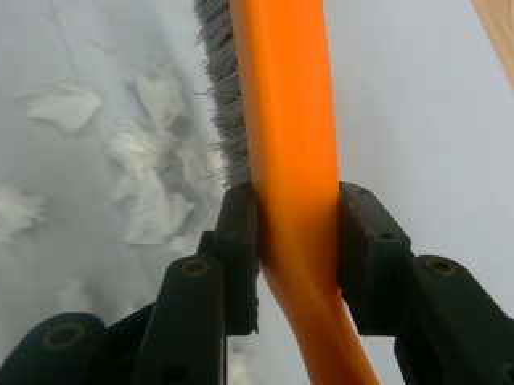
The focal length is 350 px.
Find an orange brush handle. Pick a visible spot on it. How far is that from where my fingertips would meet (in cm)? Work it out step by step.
Where the fingertips would meet: pixel (292, 212), depth ≈ 11.2 cm
Orange brush handle: pixel (280, 37), depth ≈ 8.5 cm
Forward = object depth - fingertip depth = 8.5 - 11.2 = -2.7 cm
Right of the fingertips ≈ -0.5 cm
Down from the fingertips ≈ -4.4 cm
Total distance = sqrt(forward^2 + right^2 + down^2) = sqrt((-2.7)^2 + (-0.5)^2 + (-4.4)^2) = 5.2 cm
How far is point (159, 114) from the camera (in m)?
0.218
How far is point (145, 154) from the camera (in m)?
0.212
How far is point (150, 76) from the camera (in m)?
0.221
